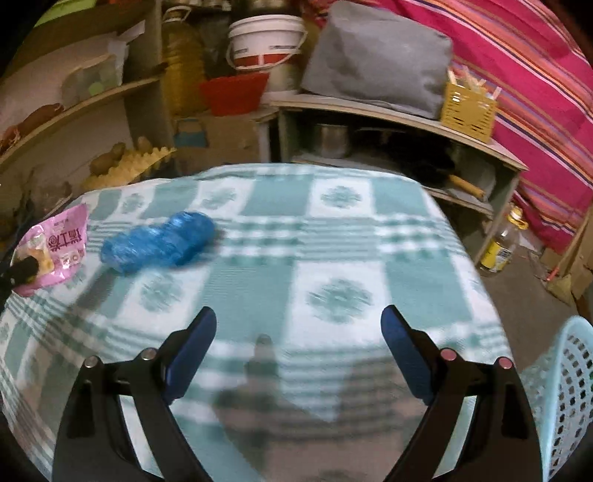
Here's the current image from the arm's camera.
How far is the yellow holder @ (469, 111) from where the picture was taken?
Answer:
0.402 m.
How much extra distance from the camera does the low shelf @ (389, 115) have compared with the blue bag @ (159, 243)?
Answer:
0.301 m.
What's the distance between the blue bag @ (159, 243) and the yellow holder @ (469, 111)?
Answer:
About 0.720 m, straight-line.
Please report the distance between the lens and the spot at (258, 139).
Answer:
Roughly 0.541 m.
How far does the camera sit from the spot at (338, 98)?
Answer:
Roughly 0.660 m.
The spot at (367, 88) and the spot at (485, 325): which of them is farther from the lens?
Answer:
The spot at (367, 88), by depth.
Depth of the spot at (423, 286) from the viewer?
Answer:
Depth: 0.180 m.
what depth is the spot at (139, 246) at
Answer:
0.182 m.
